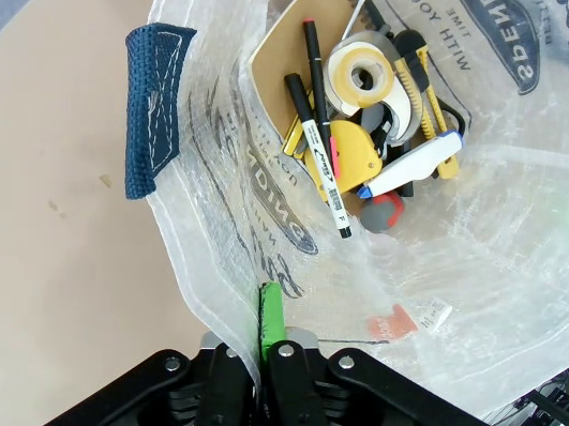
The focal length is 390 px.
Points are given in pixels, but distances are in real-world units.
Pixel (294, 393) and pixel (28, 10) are 39 cm apart.
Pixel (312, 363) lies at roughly 10 cm from the camera.
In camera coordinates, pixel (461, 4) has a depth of 13 cm.
